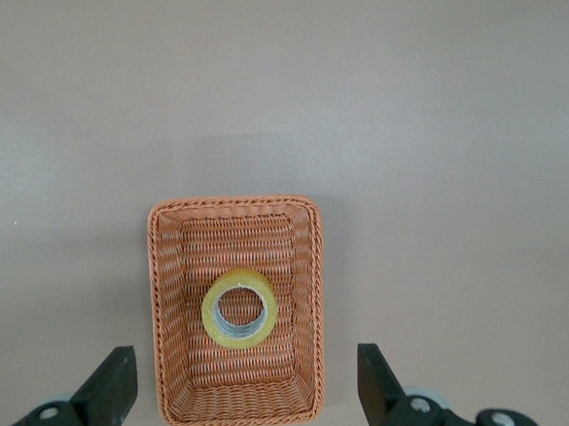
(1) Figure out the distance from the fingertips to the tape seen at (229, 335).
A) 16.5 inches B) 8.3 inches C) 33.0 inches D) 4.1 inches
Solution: A
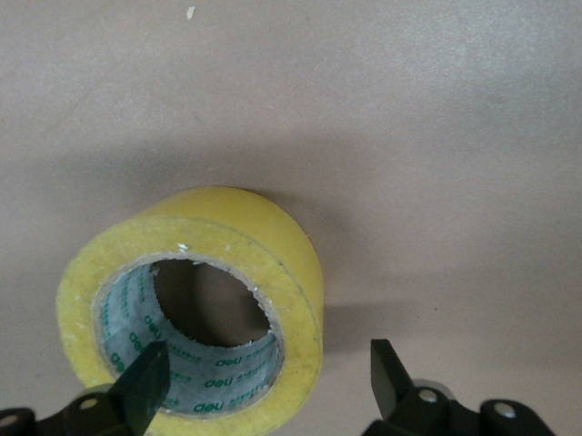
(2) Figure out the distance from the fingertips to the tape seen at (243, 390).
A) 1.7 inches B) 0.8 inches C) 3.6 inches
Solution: B
